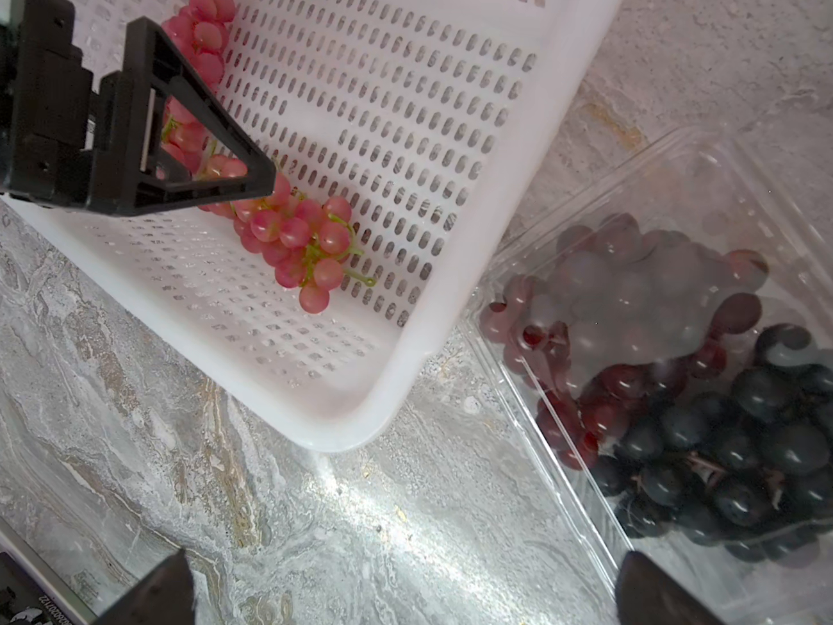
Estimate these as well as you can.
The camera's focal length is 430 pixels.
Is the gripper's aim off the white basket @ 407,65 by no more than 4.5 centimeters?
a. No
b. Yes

a. No

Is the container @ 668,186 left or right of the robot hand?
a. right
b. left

a. right

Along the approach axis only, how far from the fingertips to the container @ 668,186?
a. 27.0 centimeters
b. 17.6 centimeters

b. 17.6 centimeters

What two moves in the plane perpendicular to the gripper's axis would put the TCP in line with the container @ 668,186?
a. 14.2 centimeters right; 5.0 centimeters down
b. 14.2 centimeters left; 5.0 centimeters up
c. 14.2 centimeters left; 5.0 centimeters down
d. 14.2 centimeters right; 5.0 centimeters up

d. 14.2 centimeters right; 5.0 centimeters up

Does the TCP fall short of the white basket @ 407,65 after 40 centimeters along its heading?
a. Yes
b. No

b. No

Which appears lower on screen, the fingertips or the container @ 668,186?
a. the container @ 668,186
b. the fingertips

b. the fingertips

